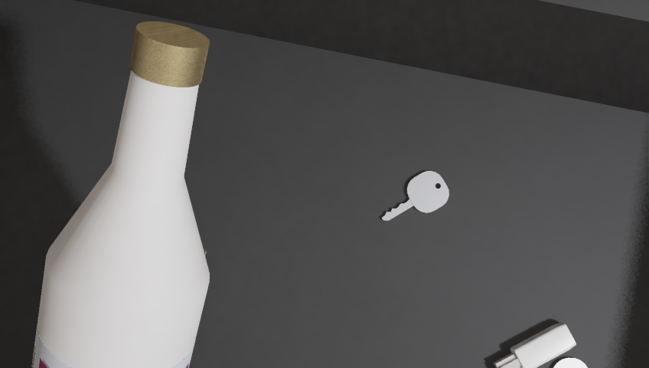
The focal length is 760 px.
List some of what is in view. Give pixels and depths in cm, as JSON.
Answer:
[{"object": "key", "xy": [422, 195], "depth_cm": 52.9}, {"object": "bottle", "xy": [134, 228], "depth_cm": 32.4}]

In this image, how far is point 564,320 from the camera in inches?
20.67

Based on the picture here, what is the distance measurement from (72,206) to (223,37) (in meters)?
0.16

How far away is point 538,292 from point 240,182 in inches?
8.74

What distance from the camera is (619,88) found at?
494mm

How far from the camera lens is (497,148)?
0.54m

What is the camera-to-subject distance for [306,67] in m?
0.54

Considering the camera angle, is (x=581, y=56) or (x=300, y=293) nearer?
(x=581, y=56)

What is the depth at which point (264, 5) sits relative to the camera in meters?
0.47

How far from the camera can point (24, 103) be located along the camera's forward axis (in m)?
0.54

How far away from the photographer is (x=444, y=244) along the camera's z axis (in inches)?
20.86

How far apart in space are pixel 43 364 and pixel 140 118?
0.13 metres

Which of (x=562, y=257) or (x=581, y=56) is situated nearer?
(x=581, y=56)

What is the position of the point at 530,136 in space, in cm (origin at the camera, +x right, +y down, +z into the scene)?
(14.7, -3.4, 53.7)

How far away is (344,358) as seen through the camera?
52.2cm

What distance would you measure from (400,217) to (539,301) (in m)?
0.11

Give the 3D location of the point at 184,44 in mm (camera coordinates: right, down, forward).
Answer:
(-56, -56, 303)

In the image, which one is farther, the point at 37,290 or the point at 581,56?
the point at 37,290
